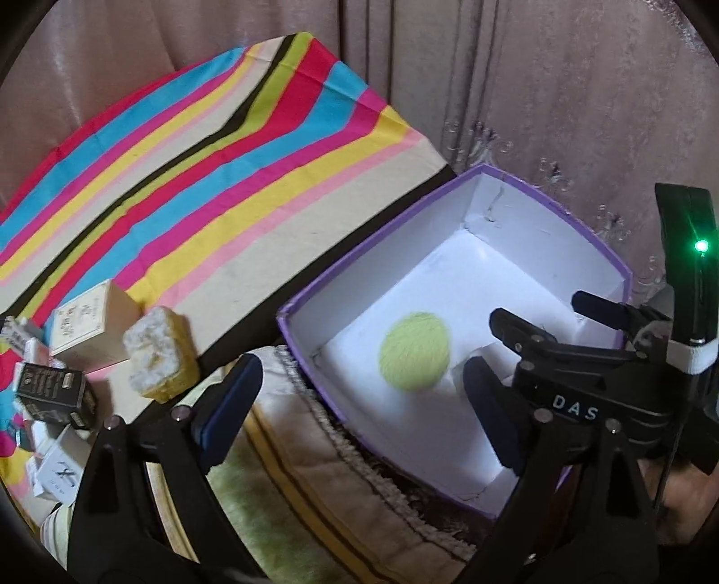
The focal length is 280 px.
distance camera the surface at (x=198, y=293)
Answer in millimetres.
About 201 mm.
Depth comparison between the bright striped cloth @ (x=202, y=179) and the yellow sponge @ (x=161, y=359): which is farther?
The bright striped cloth.
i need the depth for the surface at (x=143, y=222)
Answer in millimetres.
About 259 mm.
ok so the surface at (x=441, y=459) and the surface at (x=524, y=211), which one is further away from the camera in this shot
The surface at (x=524, y=211).
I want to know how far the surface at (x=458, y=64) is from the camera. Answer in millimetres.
About 639 mm.
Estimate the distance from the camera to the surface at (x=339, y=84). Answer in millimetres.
About 329 mm.
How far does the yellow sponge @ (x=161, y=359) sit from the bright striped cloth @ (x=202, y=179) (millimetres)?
About 254 mm.
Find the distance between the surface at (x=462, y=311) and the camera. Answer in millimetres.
About 305 mm.
